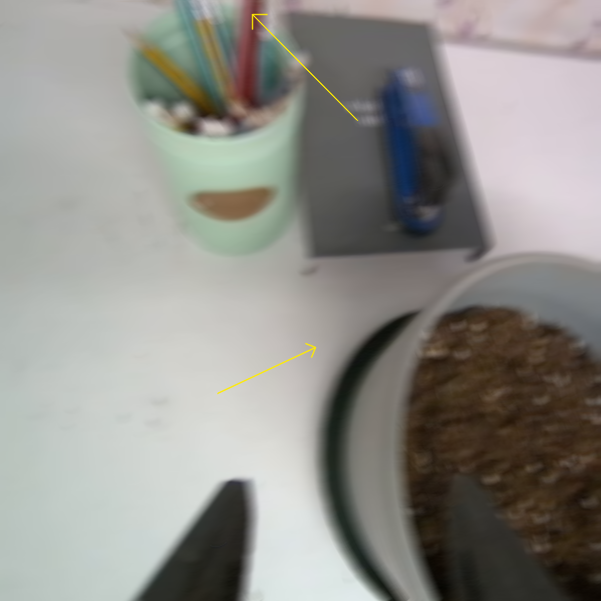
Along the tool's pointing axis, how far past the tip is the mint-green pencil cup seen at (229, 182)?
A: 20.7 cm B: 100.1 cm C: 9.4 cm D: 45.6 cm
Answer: A: 20.7 cm
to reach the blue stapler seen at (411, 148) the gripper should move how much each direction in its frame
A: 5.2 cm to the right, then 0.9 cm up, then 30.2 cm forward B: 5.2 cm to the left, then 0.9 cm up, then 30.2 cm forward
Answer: A: 5.2 cm to the right, then 0.9 cm up, then 30.2 cm forward
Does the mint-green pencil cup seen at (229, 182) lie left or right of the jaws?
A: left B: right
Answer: A: left
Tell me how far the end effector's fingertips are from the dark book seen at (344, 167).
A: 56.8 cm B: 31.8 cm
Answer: B: 31.8 cm
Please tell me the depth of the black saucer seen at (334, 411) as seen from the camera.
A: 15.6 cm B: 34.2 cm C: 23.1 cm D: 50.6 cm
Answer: B: 34.2 cm
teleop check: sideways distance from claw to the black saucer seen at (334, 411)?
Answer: 1.5 cm to the left
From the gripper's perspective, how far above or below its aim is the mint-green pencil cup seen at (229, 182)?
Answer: 0.9 cm up
